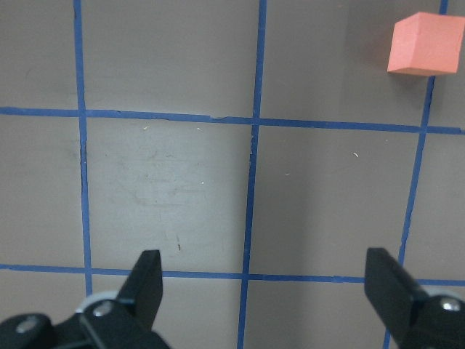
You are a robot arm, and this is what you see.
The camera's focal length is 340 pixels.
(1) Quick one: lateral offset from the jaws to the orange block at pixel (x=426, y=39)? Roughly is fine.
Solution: 20 cm to the right
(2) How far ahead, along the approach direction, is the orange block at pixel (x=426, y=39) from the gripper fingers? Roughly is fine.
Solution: 28 cm
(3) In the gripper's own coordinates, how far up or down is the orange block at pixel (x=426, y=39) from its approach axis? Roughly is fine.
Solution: 14 cm up
